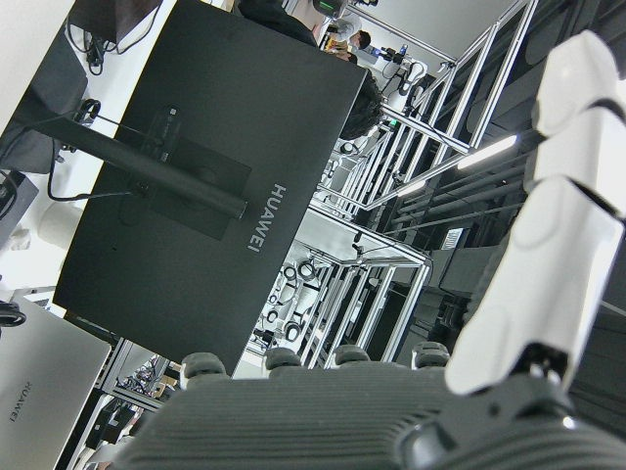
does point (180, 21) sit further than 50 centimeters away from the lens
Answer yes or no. yes
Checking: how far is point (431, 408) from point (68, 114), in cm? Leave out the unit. 75.2
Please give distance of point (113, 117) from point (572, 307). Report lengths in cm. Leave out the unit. 95.3
